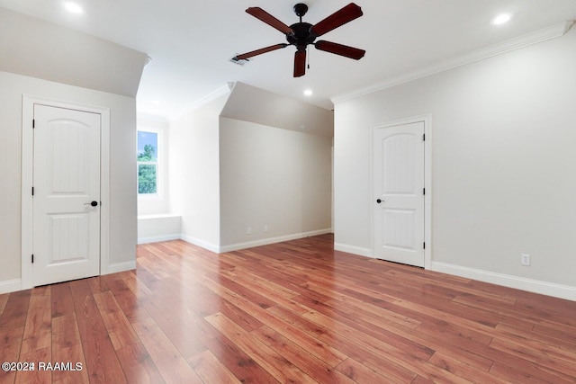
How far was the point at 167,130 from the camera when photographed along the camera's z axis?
657 cm

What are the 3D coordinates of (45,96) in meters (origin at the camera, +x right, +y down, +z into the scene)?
(-2.98, -1.17, 3.21)

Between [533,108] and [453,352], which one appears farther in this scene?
[533,108]

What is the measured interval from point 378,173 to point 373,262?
1463mm

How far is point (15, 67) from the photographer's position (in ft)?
9.74

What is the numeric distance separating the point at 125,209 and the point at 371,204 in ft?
12.6

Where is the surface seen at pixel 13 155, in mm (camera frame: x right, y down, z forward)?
(-3178, -428, 3039)

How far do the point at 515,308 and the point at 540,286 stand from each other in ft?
2.23

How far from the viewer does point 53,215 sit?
10.8 feet

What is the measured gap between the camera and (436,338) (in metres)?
2.08

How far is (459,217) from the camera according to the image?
3.51m

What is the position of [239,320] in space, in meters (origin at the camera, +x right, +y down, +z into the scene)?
(-0.43, 1.16, 2.36)

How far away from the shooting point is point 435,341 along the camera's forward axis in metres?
2.04

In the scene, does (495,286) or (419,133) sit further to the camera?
(419,133)

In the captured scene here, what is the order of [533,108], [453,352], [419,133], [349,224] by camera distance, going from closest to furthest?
[453,352], [533,108], [419,133], [349,224]

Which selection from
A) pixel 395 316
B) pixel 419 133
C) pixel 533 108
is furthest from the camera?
pixel 419 133

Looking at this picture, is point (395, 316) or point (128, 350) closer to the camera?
point (128, 350)

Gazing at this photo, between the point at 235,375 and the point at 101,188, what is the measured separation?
3.22 meters

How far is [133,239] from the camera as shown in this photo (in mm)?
3865

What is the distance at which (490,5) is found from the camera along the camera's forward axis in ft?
8.12

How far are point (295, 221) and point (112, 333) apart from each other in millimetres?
4303

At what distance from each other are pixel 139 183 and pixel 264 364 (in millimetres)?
5768

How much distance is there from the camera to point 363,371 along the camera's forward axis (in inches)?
66.8
